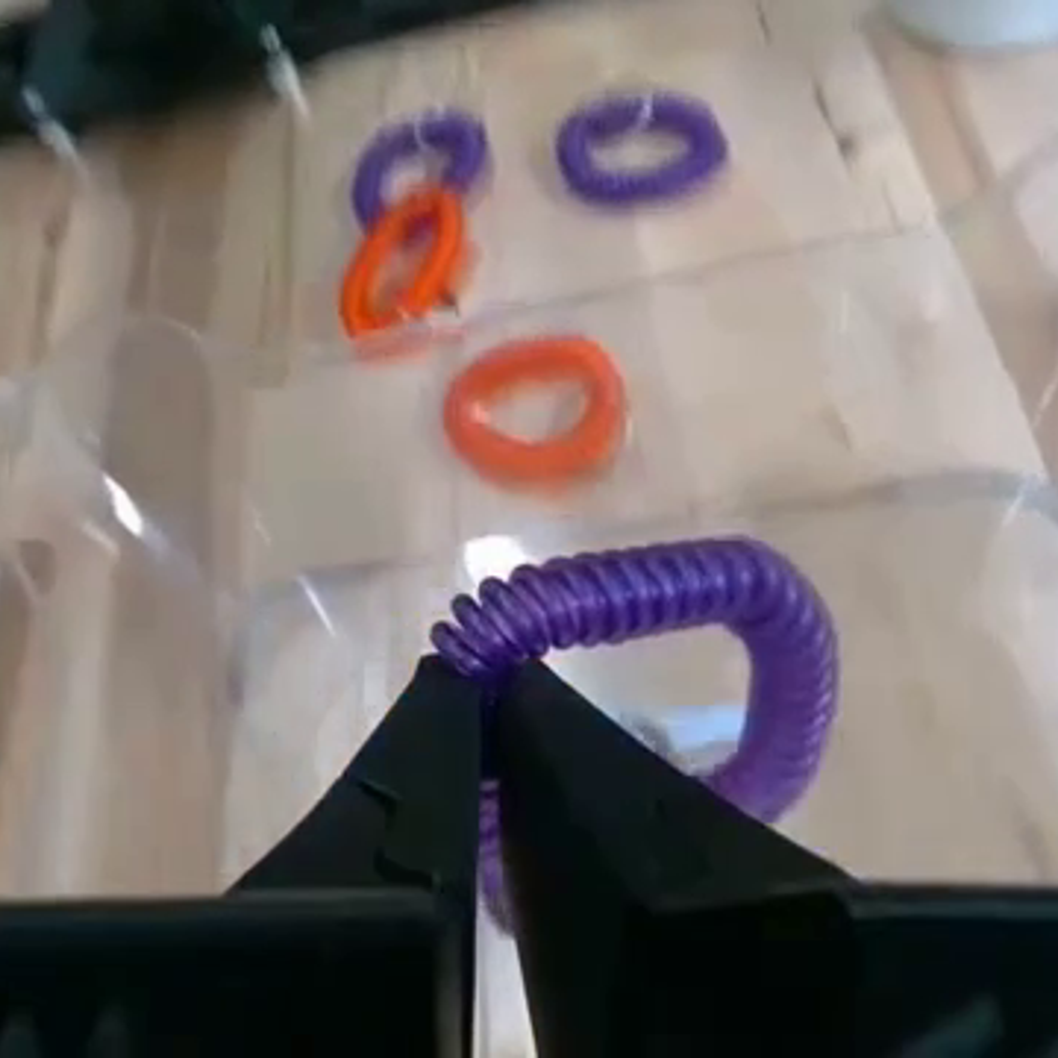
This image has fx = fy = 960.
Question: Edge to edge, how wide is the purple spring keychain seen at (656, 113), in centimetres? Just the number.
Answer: 5.5

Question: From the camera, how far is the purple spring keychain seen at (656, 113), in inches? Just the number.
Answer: 13.2

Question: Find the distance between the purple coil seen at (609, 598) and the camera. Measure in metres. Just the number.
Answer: 0.106

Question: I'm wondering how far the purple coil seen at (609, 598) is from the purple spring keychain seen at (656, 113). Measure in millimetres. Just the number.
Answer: 286

